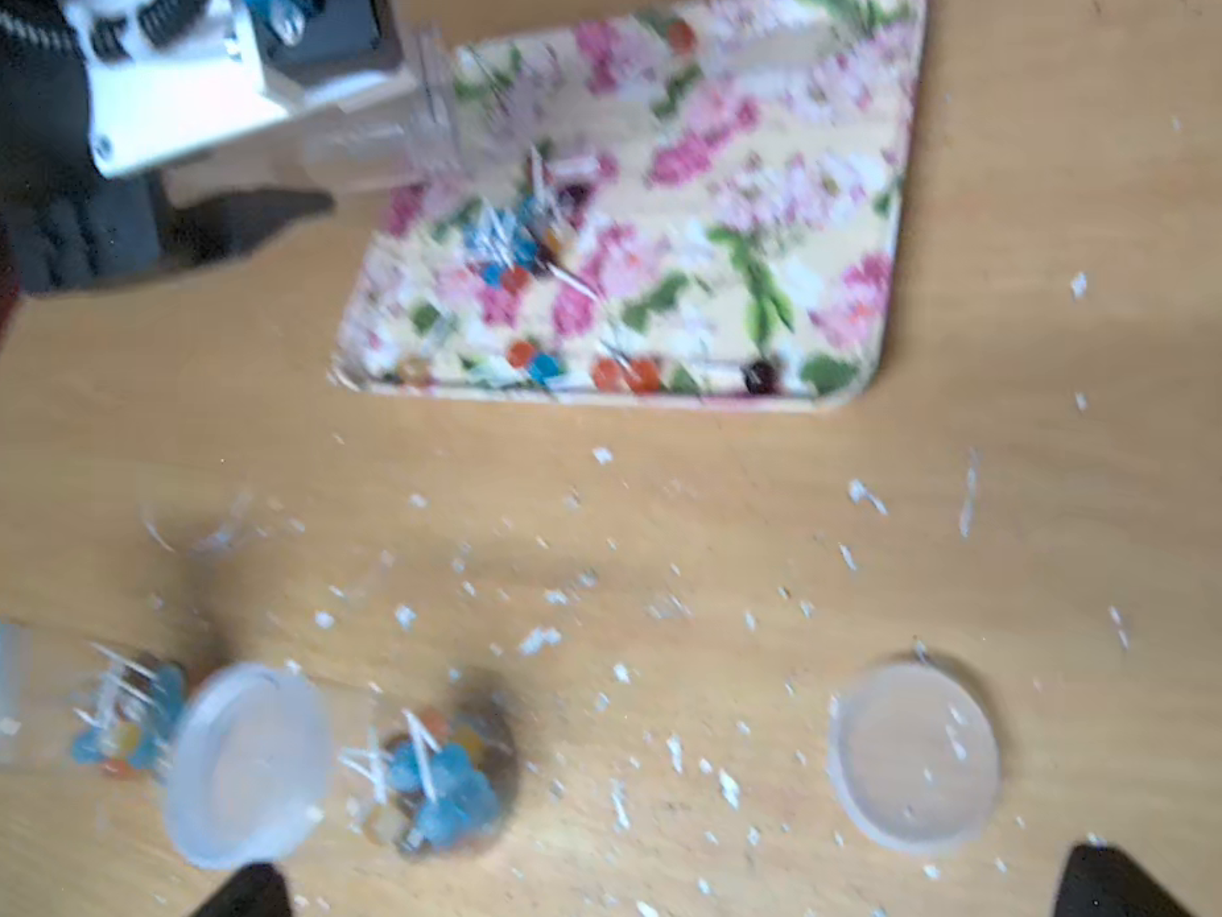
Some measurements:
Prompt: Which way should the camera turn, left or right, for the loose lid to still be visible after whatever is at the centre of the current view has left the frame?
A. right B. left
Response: A. right

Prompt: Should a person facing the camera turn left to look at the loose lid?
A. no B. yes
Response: B. yes

